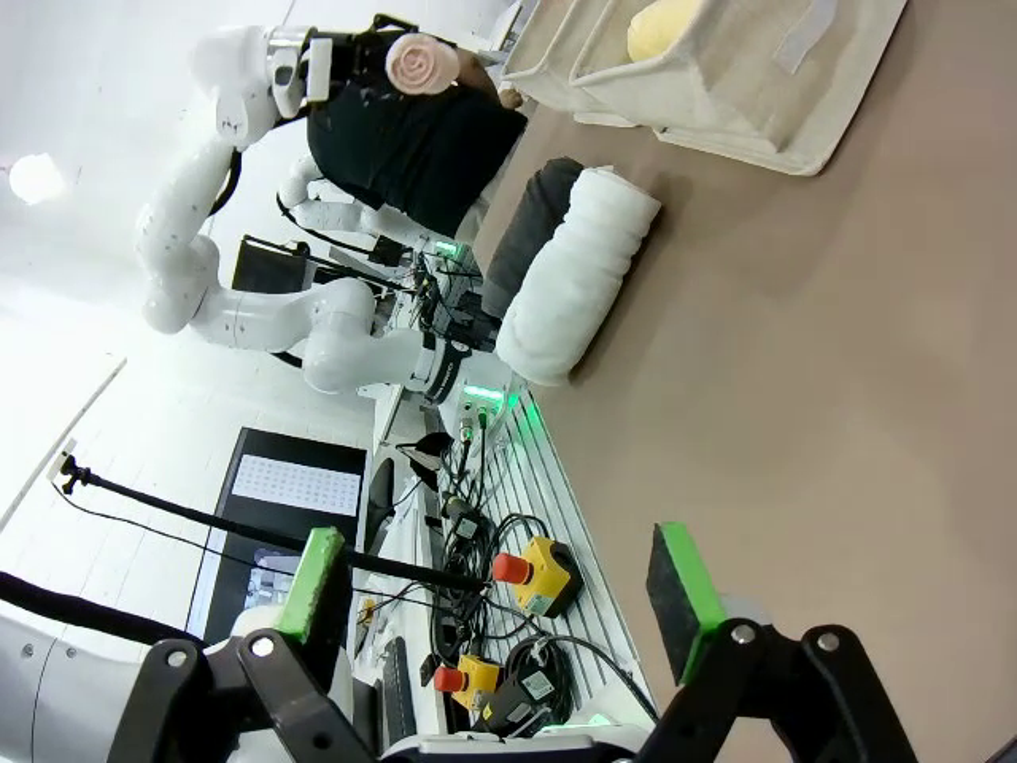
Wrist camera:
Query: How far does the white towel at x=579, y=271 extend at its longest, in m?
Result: 0.210 m
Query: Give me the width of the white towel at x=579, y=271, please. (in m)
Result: 0.086 m
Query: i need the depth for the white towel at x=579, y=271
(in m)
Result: 0.505 m
